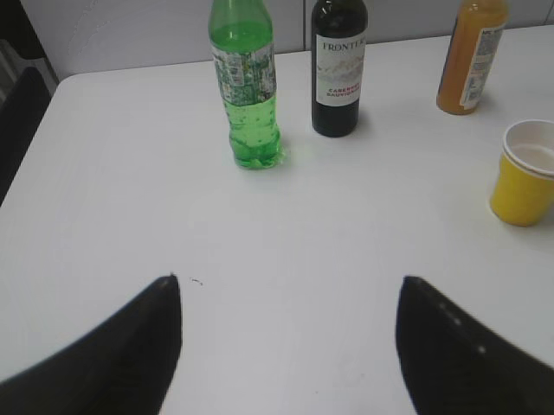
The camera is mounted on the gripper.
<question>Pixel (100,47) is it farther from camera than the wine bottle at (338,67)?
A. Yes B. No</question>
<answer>A</answer>
